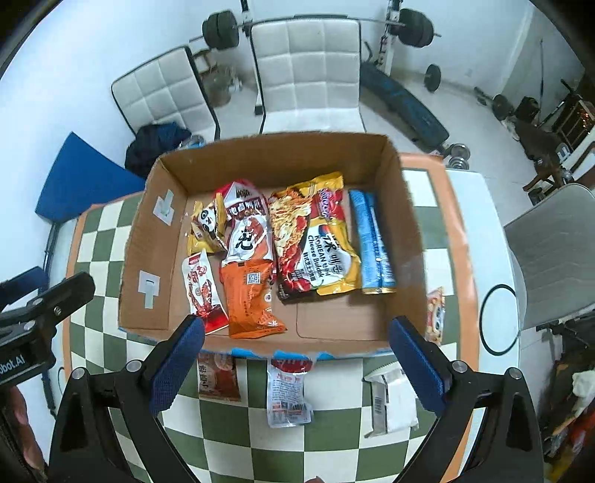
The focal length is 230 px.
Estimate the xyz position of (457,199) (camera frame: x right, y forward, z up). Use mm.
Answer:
(296, 338, 96)

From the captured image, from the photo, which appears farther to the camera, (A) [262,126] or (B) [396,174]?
(A) [262,126]

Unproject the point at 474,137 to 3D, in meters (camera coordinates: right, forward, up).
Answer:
(1.442, 1.261, 0.928)

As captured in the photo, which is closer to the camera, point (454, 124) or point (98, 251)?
point (98, 251)

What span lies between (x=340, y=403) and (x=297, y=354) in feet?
0.527

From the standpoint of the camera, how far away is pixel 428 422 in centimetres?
23.2

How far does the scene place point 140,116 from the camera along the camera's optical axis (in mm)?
711

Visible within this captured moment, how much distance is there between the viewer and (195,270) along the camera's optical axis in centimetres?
30.6

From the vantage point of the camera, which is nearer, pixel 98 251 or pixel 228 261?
pixel 228 261

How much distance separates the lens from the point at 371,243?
0.275m

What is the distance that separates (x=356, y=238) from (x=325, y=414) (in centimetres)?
25.3

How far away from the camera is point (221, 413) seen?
26.6 centimetres

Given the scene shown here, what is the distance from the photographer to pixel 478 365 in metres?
0.249

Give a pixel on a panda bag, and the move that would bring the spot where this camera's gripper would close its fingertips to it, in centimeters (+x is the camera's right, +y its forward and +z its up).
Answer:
(206, 226), offset (-11.9, 15.8, 7.0)

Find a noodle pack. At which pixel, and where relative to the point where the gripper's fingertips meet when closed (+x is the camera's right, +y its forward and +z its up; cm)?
(316, 237), offset (2.3, 15.0, 5.4)

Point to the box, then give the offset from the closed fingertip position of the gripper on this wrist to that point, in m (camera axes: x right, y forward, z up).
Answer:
(148, 237), offset (-0.209, 0.146, 0.057)

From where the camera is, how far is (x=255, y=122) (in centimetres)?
141.0

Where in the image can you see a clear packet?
[288, 394]

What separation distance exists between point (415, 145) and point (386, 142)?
1312 millimetres

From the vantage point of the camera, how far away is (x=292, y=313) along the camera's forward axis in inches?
11.70

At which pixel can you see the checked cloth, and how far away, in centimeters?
(231, 438), 25.2 centimeters

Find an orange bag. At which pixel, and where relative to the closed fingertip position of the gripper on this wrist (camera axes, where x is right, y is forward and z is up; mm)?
(251, 297), offset (-55, 136, -17)

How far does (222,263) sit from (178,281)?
0.089 m
